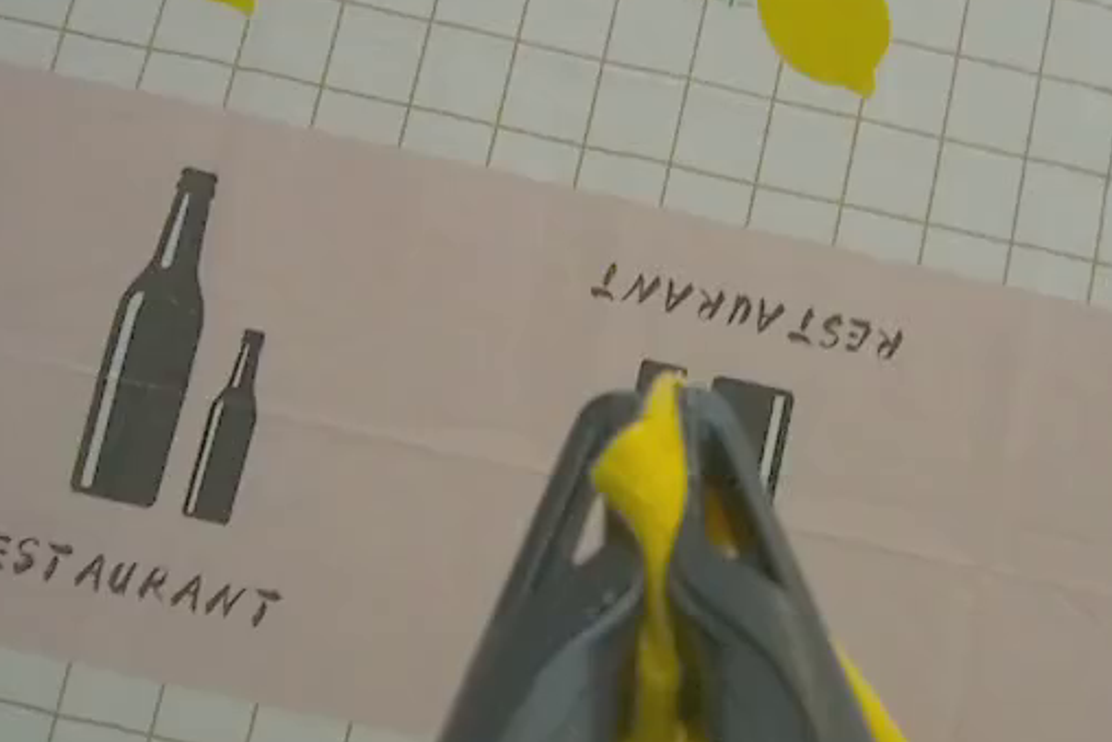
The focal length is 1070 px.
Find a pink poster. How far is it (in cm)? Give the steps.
Pixel: (77, 368)
Edges: (246, 694), (369, 147)
Span in pixels = √((369 − 246)² + (694 − 147)²) = 561 px
Real span ≈ 30.0 cm
Distance = focal length × real span / span in pixels = 1070 × 30.0 / 561 = 57.2 cm
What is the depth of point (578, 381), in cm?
57.5
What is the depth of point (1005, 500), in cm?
57.7
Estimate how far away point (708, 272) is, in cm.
58.8
